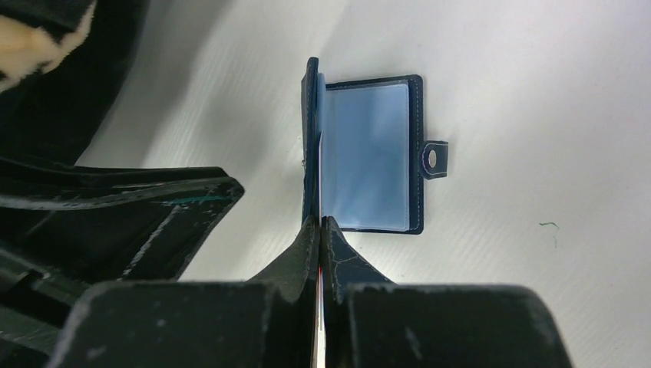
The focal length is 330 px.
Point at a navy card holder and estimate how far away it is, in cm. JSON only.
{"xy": [371, 157], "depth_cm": 22.4}
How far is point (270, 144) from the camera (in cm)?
24.9
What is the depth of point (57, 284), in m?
0.127
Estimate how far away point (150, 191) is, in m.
0.154
